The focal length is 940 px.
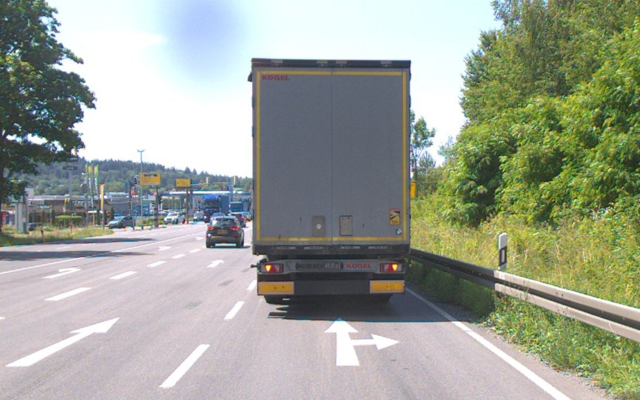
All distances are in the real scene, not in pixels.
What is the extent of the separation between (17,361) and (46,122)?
5628 cm

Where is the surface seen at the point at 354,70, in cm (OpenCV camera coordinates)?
(56, -198, 1520)

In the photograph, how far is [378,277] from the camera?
1564cm

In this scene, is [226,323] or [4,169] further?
[4,169]

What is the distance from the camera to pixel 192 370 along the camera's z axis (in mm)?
9887

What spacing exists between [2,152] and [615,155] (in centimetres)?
4741

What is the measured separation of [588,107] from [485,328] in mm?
12047

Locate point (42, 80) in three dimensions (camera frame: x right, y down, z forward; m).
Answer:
(-16.96, -6.95, 59.22)

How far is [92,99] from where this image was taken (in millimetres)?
65205

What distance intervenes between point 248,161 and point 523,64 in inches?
1222

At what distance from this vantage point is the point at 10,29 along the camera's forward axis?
60.5m

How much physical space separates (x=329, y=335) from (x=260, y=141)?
12.2 feet

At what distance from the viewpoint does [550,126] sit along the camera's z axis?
95.8 ft

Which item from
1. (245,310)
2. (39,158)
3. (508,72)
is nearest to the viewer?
(245,310)

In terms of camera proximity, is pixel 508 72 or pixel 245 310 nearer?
pixel 245 310

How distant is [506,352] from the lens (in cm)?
1095

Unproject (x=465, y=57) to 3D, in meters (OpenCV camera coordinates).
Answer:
(10.23, -9.59, 66.13)

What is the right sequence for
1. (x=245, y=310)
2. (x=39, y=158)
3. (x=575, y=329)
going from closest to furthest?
(x=575, y=329)
(x=245, y=310)
(x=39, y=158)

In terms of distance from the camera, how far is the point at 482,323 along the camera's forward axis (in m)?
14.2

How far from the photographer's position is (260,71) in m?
15.1

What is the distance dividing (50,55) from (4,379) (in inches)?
2143

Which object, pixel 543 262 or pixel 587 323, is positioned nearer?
pixel 587 323

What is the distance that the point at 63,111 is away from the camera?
200ft
